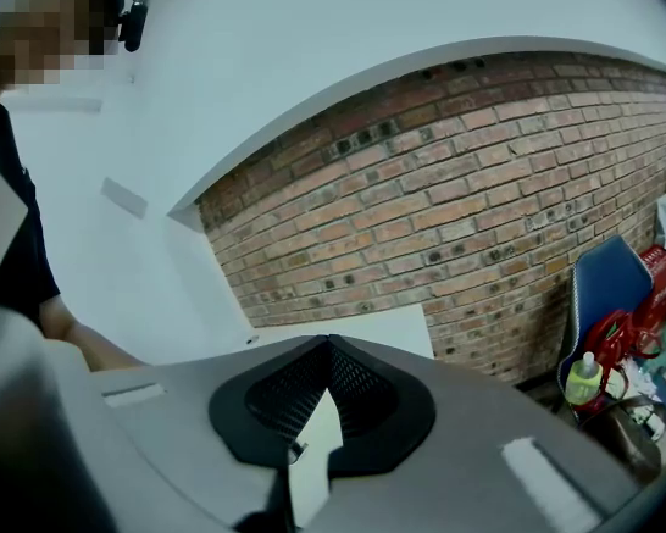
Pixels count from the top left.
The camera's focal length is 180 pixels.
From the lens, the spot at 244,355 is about 83 mm away.
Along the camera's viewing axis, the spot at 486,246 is 466 mm out.
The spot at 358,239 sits 574 mm from the camera.
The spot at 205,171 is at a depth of 466 mm.
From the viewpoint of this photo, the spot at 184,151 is 457 mm away.
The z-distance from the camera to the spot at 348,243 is 588 mm.
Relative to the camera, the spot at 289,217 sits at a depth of 613 mm.
